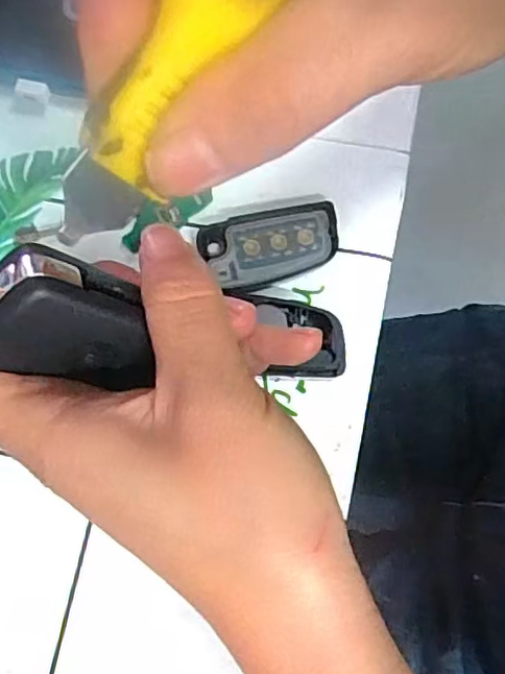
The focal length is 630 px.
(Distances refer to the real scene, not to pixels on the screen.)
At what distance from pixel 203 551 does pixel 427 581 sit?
0.965ft

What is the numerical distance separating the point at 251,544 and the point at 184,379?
0.040 metres

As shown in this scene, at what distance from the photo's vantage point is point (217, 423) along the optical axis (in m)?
0.137

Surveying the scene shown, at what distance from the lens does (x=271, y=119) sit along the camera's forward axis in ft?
0.392

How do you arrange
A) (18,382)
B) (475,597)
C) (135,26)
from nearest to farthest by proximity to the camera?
(135,26), (18,382), (475,597)

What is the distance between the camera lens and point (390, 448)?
0.392 meters

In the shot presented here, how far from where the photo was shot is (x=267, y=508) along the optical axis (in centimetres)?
13.3

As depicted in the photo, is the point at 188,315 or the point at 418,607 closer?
the point at 188,315

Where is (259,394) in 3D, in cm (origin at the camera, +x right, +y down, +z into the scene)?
(0.2, 1.4, 14.4)

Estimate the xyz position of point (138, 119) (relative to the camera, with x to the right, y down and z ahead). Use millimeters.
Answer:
(-21, -39, 123)

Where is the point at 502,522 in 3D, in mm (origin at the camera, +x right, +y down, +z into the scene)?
(136, 101, 332)

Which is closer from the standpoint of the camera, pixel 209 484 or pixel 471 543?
pixel 209 484

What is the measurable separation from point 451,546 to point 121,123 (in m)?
0.335

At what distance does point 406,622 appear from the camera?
0.383 meters

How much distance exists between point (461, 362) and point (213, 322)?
303 mm

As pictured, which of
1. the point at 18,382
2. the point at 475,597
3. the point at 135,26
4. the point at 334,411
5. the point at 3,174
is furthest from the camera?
the point at 475,597

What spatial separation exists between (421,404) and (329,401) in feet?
0.498

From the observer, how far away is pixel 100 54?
0.396 ft

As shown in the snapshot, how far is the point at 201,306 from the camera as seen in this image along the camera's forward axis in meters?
0.148

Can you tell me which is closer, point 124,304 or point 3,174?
point 124,304

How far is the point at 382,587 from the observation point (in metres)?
0.405

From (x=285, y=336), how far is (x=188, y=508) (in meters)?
0.061

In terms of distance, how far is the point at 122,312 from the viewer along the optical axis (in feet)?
0.489
